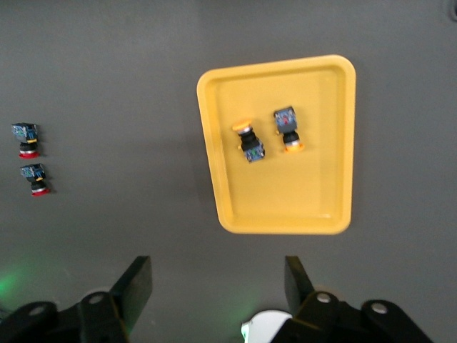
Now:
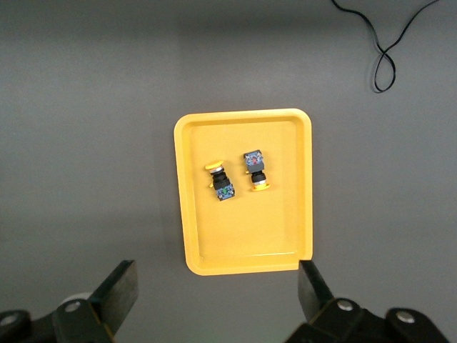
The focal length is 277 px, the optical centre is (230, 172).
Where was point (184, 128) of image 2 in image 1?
[207, 86]
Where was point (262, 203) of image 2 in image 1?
[296, 164]
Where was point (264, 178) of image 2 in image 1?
[297, 138]
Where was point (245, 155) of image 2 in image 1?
[275, 113]
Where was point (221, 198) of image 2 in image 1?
[250, 160]
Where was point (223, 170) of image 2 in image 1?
[251, 130]
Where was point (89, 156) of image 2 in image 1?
[121, 118]
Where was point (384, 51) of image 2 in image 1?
out of view
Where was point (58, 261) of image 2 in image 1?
[109, 212]
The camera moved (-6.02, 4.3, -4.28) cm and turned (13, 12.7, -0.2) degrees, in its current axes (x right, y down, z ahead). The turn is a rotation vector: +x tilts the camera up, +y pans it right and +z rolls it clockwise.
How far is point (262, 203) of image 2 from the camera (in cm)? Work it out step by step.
Match in image 1: (296, 164)
Lens distortion: small
Without the rotation = (296, 164) rotated by (-13, -12.7, 0.2) degrees = (234, 227)
Parallax in x = 234 − 262 = -28 px
Pixels from centre = 234 − 230 = 4 px
Depth = (focal length × move right − pixels from centre × move ahead) ÷ parallax = (277 × (-6.02) − 4 × (-4.28)) ÷ (-28) = (-1667.54 − (-17.12)) ÷ (-28) = -1650.42 ÷ (-28) = 58.9 cm
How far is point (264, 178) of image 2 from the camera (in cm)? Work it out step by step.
Match in image 1: (297, 138)
Lens distortion: small
Without the rotation = (297, 138) rotated by (-13, -12.7, 0.2) degrees = (234, 202)
Parallax in x = 234 − 264 = -30 px
Pixels from centre = 234 − 230 = 4 px
Depth = (focal length × move right − pixels from centre × move ahead) ÷ parallax = (277 × (-6.02) − 4 × (-4.28)) ÷ (-30) = (-1667.54 − (-17.12)) ÷ (-30) = -1650.42 ÷ (-30) = 55.0 cm
